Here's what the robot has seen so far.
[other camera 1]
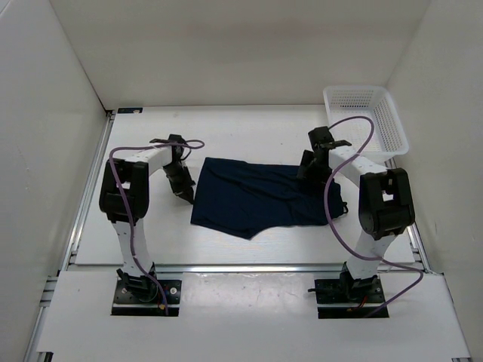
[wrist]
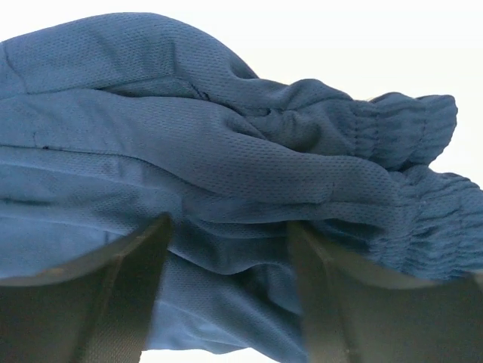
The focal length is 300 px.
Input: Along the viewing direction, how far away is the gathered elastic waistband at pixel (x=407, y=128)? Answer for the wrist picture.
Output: About 0.110 metres.
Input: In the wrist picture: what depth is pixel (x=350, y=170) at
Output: About 0.104 metres.
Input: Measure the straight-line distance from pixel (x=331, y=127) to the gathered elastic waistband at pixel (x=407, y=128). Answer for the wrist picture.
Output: About 0.030 metres.
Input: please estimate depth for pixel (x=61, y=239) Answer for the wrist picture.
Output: About 0.186 metres.
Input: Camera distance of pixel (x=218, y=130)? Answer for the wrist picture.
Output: About 0.105 metres.
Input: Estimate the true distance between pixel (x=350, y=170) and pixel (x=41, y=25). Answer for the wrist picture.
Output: About 0.151 metres.
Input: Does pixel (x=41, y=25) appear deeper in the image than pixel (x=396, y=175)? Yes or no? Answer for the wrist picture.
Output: Yes.
